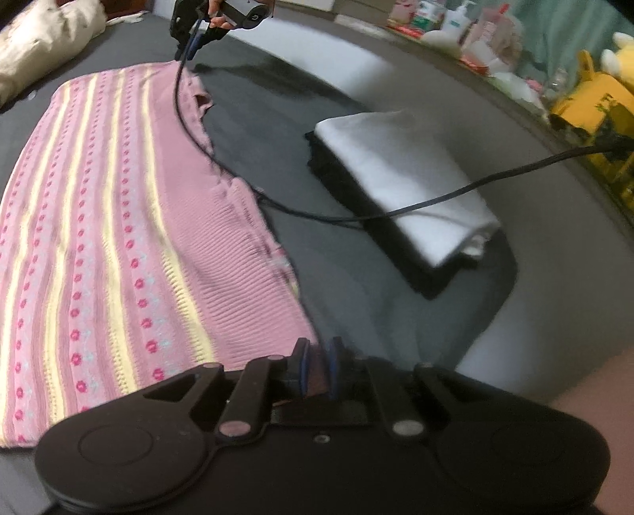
**Question:** How long would a straight line from point x=183, y=134 to point x=427, y=324 be?
A: 0.711 m
B: 1.096 m
C: 0.461 m
D: 0.299 m
**Answer:** D

**Question:** Given point x=487, y=265 and point x=427, y=324, return the one closer to the camera.
A: point x=487, y=265
B: point x=427, y=324
**Answer:** B

**Question:** I want to know how far point x=511, y=207 is from the camera.
A: 0.349 m
B: 0.161 m
C: 0.074 m
**Answer:** A

**Question:** Quick check: how far is point x=511, y=207 from point x=401, y=75?
A: 0.395 m
B: 0.192 m
C: 0.134 m
D: 0.276 m
**Answer:** D

